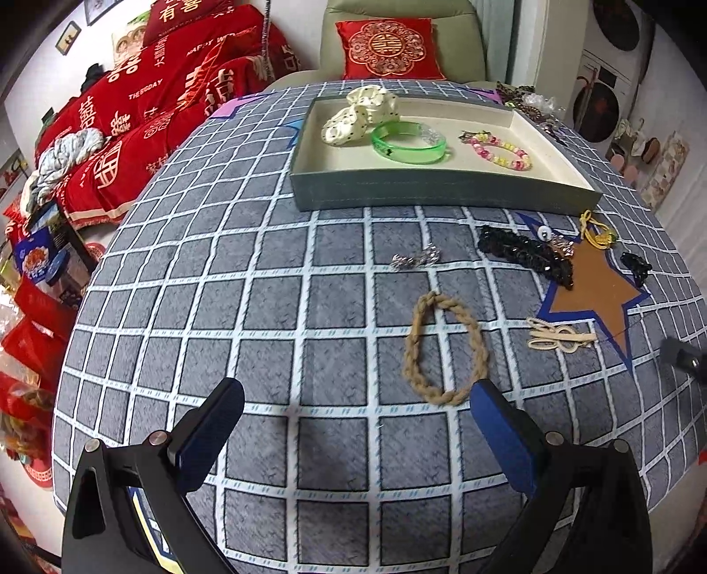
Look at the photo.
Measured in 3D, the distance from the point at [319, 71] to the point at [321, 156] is 94.0cm.
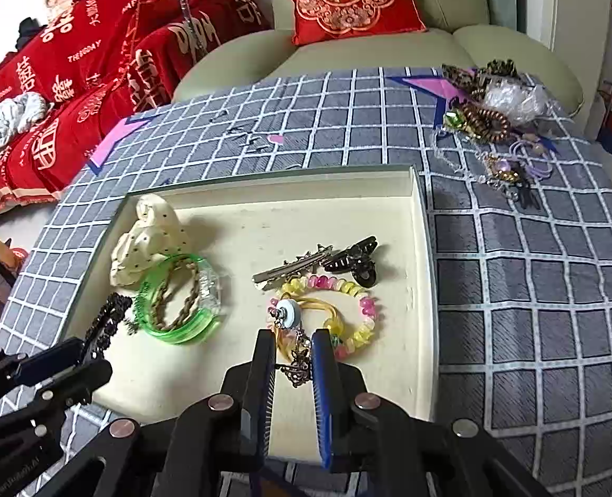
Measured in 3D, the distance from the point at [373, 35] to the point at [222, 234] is 81.7cm.
